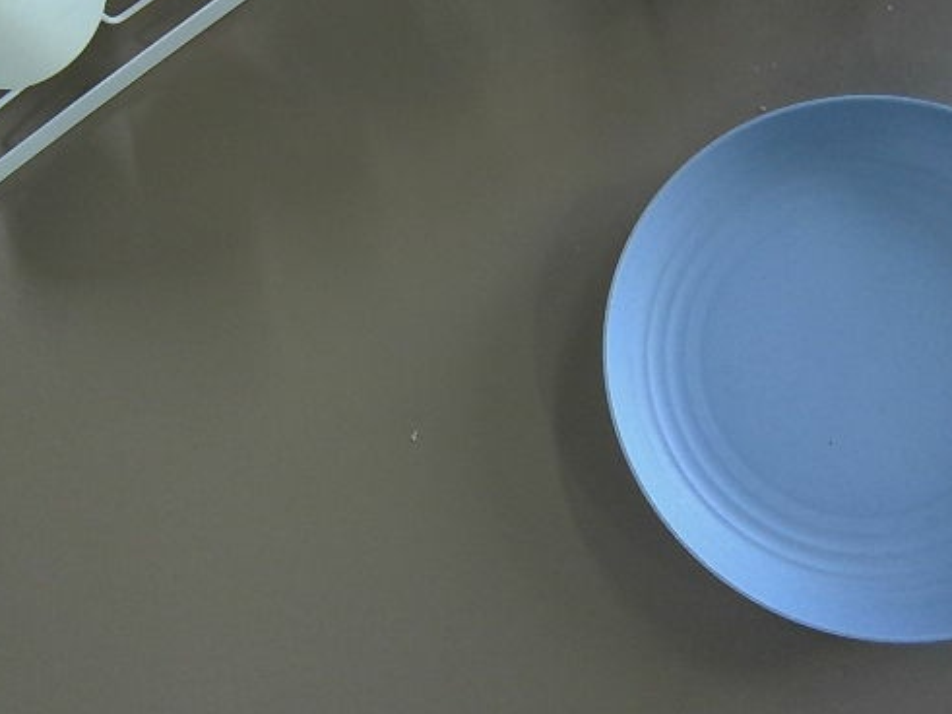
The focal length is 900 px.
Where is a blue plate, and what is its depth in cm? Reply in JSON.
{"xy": [848, 367], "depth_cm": 39.6}
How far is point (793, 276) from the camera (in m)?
0.404
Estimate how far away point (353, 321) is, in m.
0.421
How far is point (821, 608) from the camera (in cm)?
36.5
